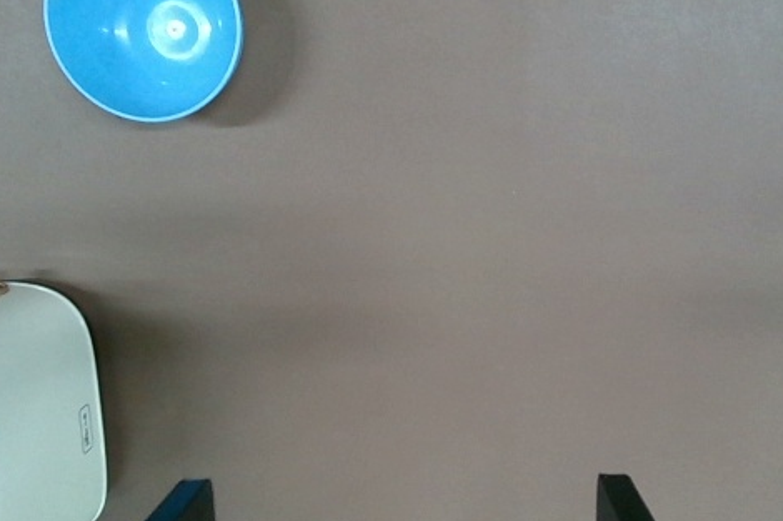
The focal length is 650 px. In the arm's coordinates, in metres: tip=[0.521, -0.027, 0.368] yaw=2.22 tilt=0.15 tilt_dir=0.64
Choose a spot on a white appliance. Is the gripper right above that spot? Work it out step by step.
White appliance: at (2, 456)
Spot straight below the gripper: (437, 211)
Offset right in the image ≈ -0.297 m
Offset up in the image ≈ -0.137 m
Image right, in the arm's axes = (cos(yaw), sin(yaw)) = (cos(2.22), sin(2.22)) = (-0.605, 0.797)
Image up, in the arm's axes = (-sin(yaw), cos(yaw)) = (-0.797, -0.605)
Move = offset right · image right + offset up · image up = -0.297 · (-0.605, 0.797) + (-0.137) · (-0.797, -0.605) = (0.289, -0.154) m
New position = tip + move = (0.521, -0.027) + (0.289, -0.154) = (0.810, -0.181) m
Length of the move = √(0.289² + (-0.154)²) = 0.327 m
Lined up (within 0.02 m)? 0.327 ≥ 0.02, so no
